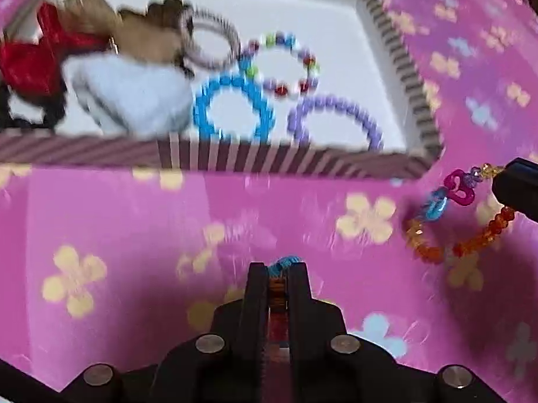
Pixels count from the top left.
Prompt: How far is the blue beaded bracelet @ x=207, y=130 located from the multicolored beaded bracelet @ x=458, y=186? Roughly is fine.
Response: 6 inches

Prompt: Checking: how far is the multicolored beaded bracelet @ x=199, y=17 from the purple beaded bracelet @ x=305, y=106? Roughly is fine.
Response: 5 inches

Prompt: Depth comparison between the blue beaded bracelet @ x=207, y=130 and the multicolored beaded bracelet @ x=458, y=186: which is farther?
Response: the blue beaded bracelet

